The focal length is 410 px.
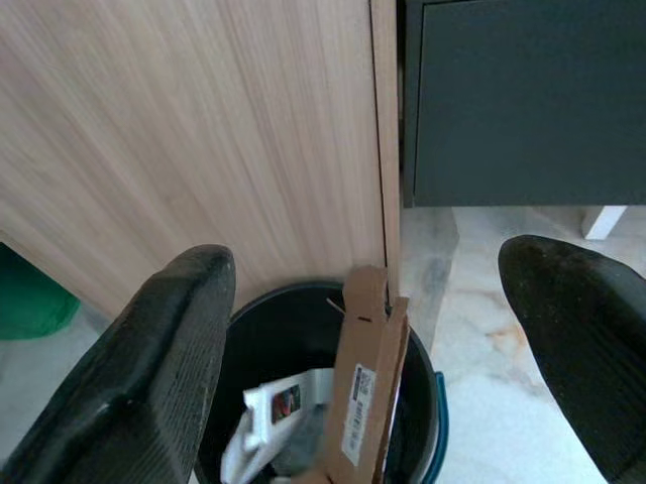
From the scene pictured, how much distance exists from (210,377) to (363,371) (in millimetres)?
411

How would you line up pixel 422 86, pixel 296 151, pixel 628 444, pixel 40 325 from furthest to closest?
pixel 40 325, pixel 422 86, pixel 296 151, pixel 628 444

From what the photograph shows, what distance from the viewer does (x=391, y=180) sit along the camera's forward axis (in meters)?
0.433

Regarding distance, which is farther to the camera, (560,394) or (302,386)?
(302,386)

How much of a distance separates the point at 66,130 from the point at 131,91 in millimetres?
108

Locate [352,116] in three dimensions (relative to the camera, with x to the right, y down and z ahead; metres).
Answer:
(0.030, -0.107, 0.369)

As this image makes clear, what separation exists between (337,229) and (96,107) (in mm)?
292

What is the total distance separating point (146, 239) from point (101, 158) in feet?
0.533

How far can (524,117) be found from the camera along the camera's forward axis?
52.8 cm

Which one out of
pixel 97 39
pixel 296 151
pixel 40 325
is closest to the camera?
pixel 97 39

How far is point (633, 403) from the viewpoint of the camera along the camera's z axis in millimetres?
62

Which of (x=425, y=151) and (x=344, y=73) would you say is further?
(x=425, y=151)

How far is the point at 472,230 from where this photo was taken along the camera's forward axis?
2.911 ft

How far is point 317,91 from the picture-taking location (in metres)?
0.350

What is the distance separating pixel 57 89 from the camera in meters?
0.380

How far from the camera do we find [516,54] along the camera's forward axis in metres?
0.457

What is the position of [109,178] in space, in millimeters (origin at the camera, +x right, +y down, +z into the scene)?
(-247, -67, 485)

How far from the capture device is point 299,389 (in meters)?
0.525

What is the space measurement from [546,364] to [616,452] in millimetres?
20

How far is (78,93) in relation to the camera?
1.249 feet

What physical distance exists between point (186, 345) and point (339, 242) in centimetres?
48.2

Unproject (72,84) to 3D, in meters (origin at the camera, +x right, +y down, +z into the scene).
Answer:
(-0.223, -0.137, 0.372)

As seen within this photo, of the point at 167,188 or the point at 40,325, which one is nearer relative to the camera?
the point at 167,188
